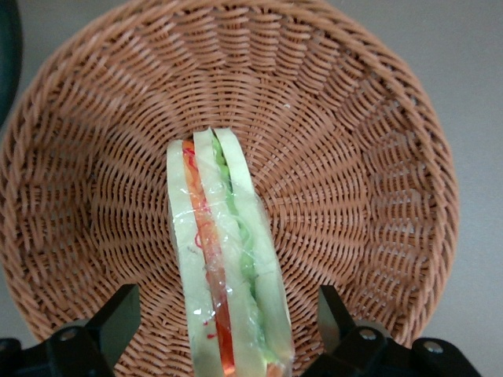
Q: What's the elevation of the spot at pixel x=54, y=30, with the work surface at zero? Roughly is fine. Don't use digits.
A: Zero centimetres
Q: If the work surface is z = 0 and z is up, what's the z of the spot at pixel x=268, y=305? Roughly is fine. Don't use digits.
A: Eleven centimetres
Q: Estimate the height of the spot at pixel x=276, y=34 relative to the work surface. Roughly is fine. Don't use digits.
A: Four centimetres
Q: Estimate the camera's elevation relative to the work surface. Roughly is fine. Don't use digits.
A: Twenty-four centimetres
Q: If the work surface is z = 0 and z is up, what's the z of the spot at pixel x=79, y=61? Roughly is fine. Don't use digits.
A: Five centimetres
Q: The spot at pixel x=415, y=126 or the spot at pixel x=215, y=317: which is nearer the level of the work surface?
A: The spot at pixel x=415, y=126
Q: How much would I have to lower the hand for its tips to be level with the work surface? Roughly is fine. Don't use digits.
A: Nine centimetres
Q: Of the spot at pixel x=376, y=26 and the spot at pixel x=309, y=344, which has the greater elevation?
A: The spot at pixel x=309, y=344
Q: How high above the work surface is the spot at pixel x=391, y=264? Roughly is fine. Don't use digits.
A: Three centimetres
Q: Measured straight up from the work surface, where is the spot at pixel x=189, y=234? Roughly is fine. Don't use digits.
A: Nine centimetres
